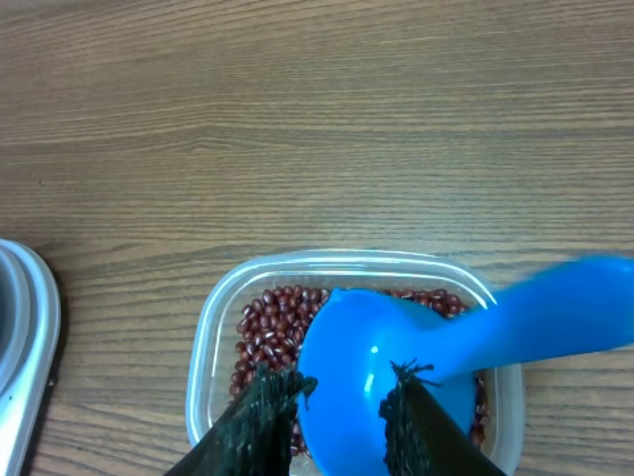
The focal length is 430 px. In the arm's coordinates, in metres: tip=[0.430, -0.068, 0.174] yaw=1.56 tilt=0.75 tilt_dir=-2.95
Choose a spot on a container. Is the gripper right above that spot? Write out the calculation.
Container: pixel (211, 329)
Where the gripper would land: (399, 380)
Gap right in the image: about -0.092 m
Gap up in the image: about 0.025 m
Image right, in the arm's axes = (cos(yaw), sin(yaw)) = (cos(1.56), sin(1.56)) = (0.011, 1.000)
Image up, in the arm's axes = (-sin(yaw), cos(yaw)) = (-1.000, 0.011)
Move = gap right * image right + gap up * image up = -0.092 * (0.011, 1.000) + 0.025 * (-1.000, 0.011) = (-0.026, -0.092) m
Goal = tip + move = (0.430, -0.068) + (-0.026, -0.092) = (0.404, -0.160) m
Length of the move = sqrt((-0.026)^2 + (-0.092)^2) = 0.096 m
Lined up (within 0.02 m)? 0.096 >= 0.02, so no
